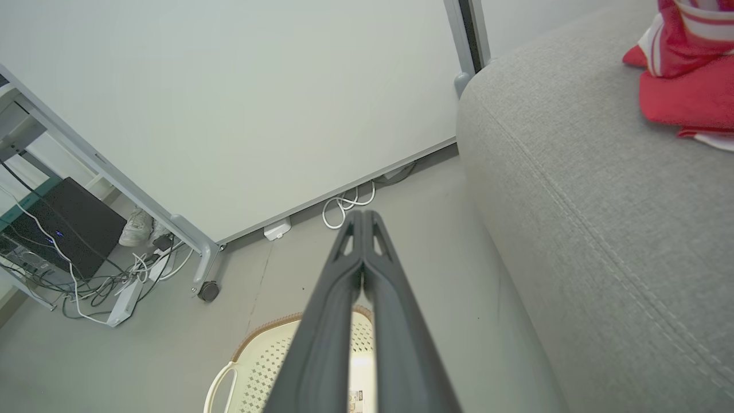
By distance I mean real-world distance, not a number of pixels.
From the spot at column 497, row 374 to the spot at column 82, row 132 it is 42.9 inches.
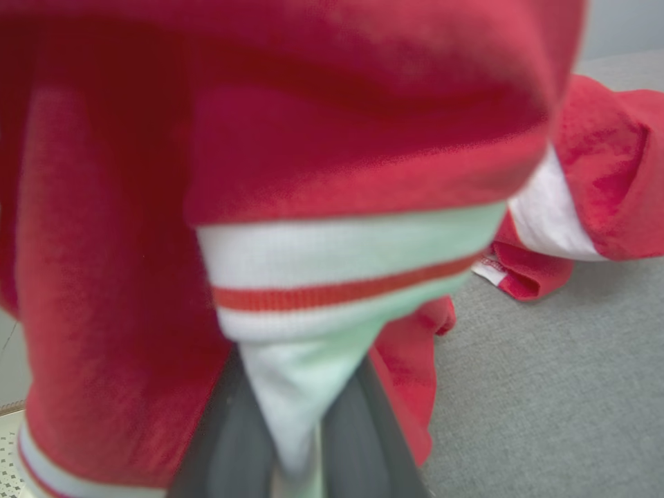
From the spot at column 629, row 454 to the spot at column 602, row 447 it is 0.5 inches.
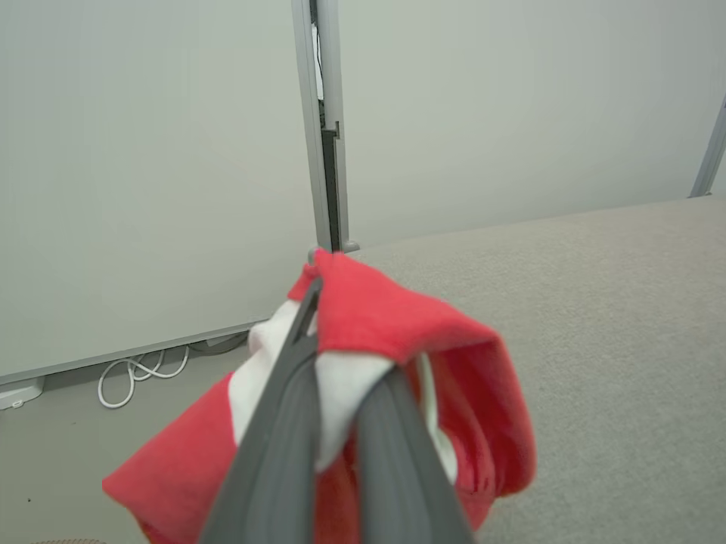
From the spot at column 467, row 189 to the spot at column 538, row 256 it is 16.9 inches.
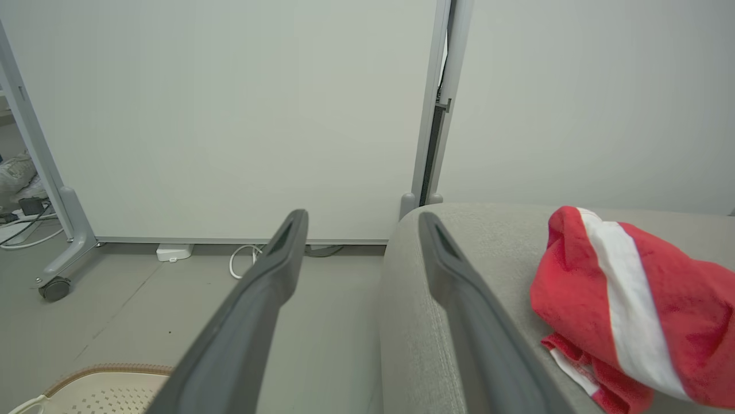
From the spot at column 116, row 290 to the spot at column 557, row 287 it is 39.0 inches.
